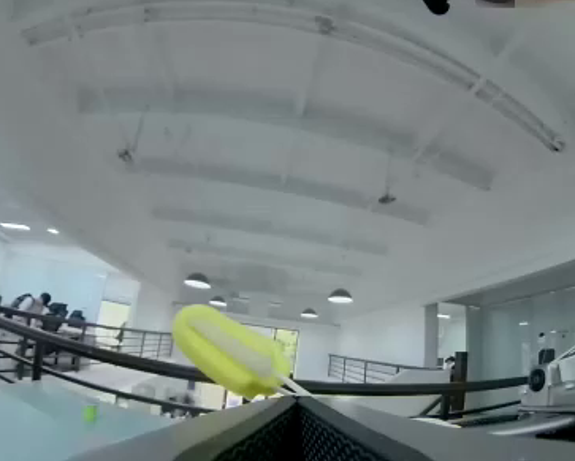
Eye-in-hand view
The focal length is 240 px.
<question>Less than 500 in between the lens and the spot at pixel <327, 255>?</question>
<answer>yes</answer>
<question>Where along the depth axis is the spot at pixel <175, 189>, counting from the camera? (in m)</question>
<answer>4.284 m</answer>
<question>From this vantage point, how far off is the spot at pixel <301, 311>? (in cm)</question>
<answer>675.3 cm</answer>
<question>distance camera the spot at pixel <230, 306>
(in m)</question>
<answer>6.756 m</answer>
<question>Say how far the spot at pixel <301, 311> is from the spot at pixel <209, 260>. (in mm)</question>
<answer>3029 mm</answer>
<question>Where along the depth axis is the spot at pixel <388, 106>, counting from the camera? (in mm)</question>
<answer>2436 mm</answer>
